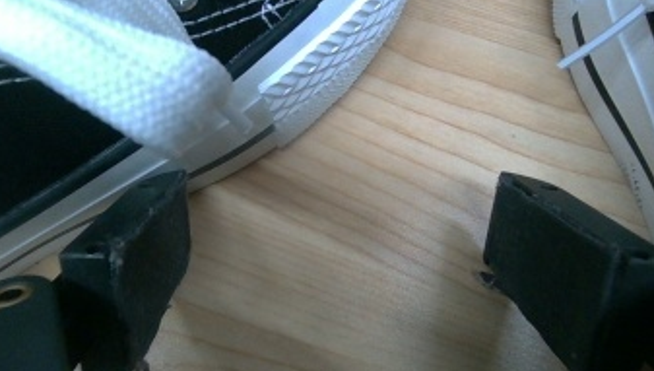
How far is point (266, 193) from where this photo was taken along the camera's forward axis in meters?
0.112

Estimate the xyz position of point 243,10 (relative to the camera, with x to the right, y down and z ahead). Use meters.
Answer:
(-0.021, -0.043, 0.102)

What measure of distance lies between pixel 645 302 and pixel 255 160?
87mm

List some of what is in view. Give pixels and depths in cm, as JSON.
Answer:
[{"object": "black-and-white sneaker", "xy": [32, 113], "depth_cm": 6.8}]

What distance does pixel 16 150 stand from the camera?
69mm

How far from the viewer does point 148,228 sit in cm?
6.5

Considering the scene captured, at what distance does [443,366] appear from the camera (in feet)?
0.312

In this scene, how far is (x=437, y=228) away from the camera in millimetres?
110

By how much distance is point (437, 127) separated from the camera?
0.410ft

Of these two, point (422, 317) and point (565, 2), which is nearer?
point (422, 317)

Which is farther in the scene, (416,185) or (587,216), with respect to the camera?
(416,185)

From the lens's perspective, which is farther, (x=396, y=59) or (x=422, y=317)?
(x=396, y=59)

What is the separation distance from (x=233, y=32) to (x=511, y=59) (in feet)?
0.297

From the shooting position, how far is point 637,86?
106 millimetres

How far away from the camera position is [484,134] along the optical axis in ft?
0.409

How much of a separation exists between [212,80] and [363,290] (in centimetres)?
6.3

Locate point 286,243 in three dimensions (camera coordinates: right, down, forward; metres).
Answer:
(-0.010, 0.015, 0.105)

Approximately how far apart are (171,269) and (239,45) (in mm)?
57
